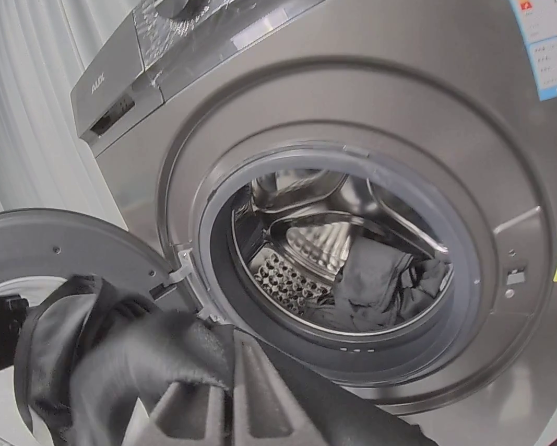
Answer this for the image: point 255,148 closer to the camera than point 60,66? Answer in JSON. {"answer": true}
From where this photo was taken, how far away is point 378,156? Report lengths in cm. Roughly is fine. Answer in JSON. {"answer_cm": 21}
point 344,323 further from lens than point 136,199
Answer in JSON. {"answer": true}
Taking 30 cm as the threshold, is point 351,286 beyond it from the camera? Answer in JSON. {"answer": true}
